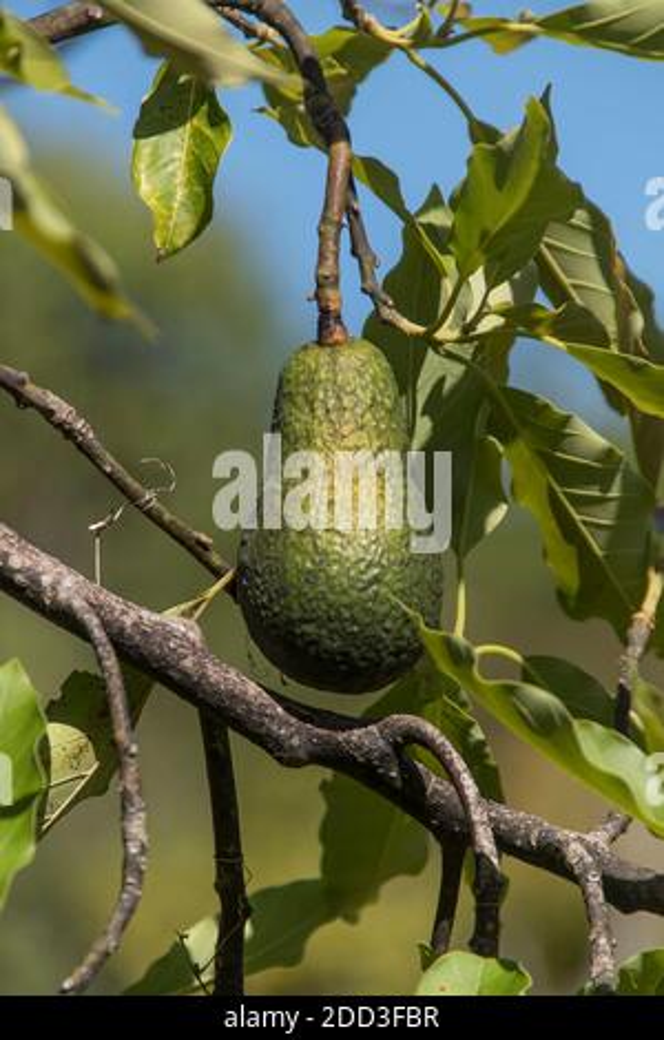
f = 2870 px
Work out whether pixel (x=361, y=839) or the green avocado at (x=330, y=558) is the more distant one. pixel (x=361, y=839)
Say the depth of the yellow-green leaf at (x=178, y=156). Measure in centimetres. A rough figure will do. 127 cm
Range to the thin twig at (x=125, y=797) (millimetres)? 976 mm
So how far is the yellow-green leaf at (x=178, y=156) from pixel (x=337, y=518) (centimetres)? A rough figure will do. 21 cm
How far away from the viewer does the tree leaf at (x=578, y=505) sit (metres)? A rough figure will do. 1.27 m
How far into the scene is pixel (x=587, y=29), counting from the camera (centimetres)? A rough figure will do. 120 cm
